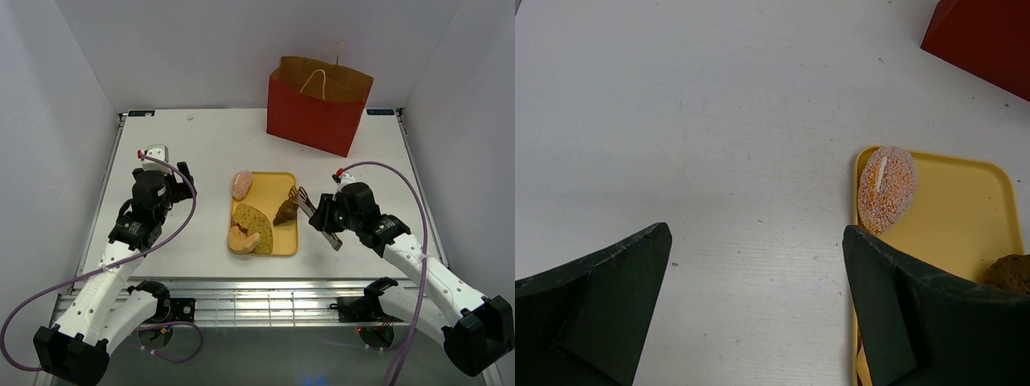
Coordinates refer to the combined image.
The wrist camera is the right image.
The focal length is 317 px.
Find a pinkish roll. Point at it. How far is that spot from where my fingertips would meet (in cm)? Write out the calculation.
Where the fingertips would meet: at (755, 231), depth: about 14.9 cm
Pinkish roll: at (885, 186), depth: about 35.0 cm
Forward = object depth - fingertip depth = 35.0 - 14.9 = 20.1 cm
Right of the fingertips: about 13.8 cm
Down from the fingertips: about -2.8 cm
Total distance = sqrt(forward^2 + right^2 + down^2) = sqrt(20.1^2 + 13.8^2 + (-2.8)^2) = 24.5 cm
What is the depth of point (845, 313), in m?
0.350
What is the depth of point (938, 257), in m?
0.383
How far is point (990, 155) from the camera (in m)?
0.444
